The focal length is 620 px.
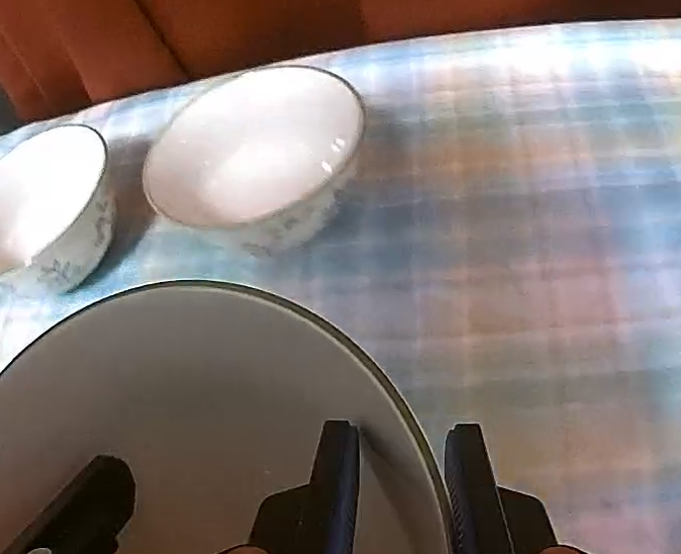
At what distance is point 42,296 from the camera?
15.59 inches

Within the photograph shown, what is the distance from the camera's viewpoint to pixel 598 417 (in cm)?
26.6

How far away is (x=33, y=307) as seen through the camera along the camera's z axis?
1.286ft

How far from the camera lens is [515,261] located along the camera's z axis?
1.063ft

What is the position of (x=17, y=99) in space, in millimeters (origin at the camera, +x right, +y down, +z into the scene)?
(-317, -171, 535)

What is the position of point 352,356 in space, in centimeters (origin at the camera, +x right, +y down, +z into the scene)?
(0.2, 1.4, 10.9)

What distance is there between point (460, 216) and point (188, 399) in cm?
24.4

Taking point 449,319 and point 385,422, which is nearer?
point 385,422

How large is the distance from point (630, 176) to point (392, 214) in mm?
144

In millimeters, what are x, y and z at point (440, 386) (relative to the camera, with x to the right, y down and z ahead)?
(47, 53, 295)

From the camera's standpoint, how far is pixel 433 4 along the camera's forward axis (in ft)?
1.419

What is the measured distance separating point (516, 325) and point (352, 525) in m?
0.229

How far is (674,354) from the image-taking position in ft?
0.895

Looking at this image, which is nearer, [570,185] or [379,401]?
[379,401]

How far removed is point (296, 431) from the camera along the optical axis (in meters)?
0.124

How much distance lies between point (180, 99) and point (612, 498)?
1.348 feet

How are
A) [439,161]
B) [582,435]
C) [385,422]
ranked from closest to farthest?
1. [385,422]
2. [582,435]
3. [439,161]

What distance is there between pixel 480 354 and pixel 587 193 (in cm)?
12.0

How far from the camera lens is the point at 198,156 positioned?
36.0cm

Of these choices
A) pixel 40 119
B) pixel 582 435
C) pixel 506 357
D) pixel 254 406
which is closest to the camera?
pixel 254 406

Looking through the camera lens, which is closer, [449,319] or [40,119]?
[449,319]

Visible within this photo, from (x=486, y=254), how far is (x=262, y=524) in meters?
0.265

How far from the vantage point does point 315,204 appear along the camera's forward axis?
30.1cm
